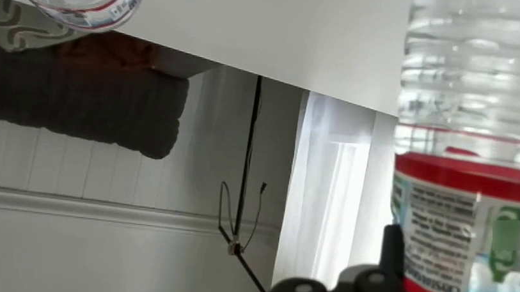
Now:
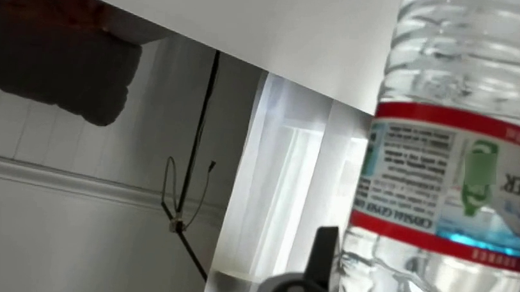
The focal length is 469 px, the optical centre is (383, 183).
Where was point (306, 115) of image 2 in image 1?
[350, 129]
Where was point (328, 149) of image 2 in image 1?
[376, 161]
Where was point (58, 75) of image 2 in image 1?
[115, 115]
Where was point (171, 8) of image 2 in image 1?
[210, 40]
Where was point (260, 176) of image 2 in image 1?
[310, 193]
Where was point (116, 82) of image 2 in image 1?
[168, 116]
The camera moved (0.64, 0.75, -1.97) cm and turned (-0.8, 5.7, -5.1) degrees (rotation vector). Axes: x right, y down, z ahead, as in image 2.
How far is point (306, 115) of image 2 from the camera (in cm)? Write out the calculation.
Same point in image 1: (350, 129)
Lens distortion: small
Corrected for the turn = (350, 129) rotated by (0.8, -5.7, 5.1) degrees = (308, 117)
Shift in x = 308 − 306 = 2 px, too small to triangulate
Depth by eye ≈ 138.0 cm
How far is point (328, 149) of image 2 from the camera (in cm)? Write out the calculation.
Same point in image 1: (376, 161)
Lens distortion: small
Corrected for the turn = (376, 161) rotated by (0.8, -5.7, 5.1) degrees = (331, 152)
Shift in x = 331 − 328 = 3 px, too small to triangulate
Depth by eye ≈ 124.1 cm
